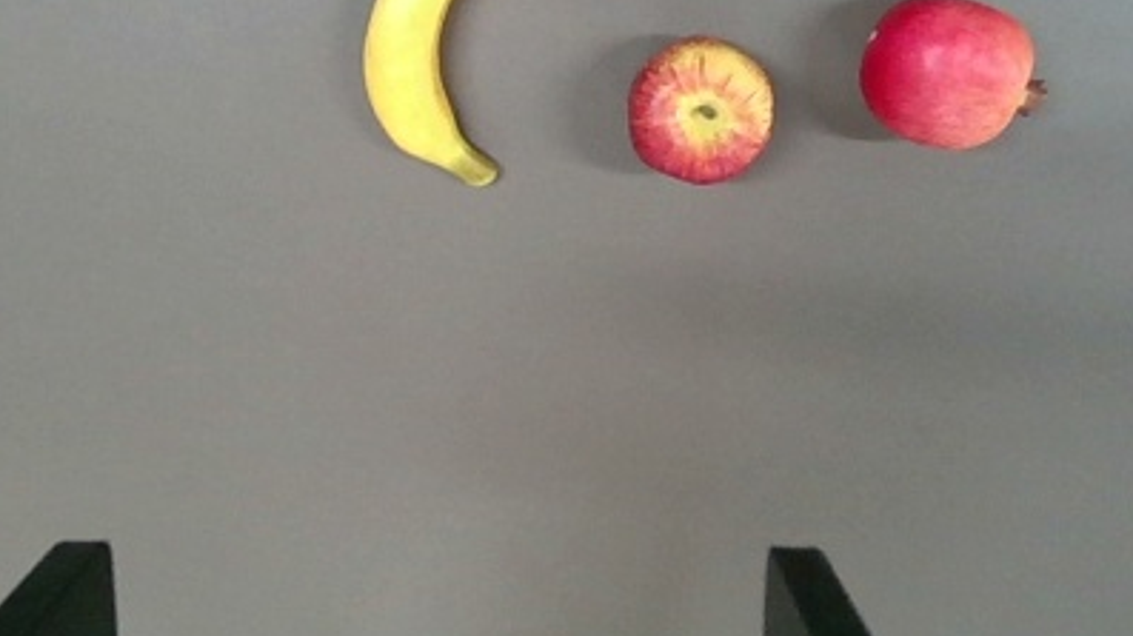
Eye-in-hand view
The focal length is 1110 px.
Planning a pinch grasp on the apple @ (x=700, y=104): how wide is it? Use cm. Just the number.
6.8
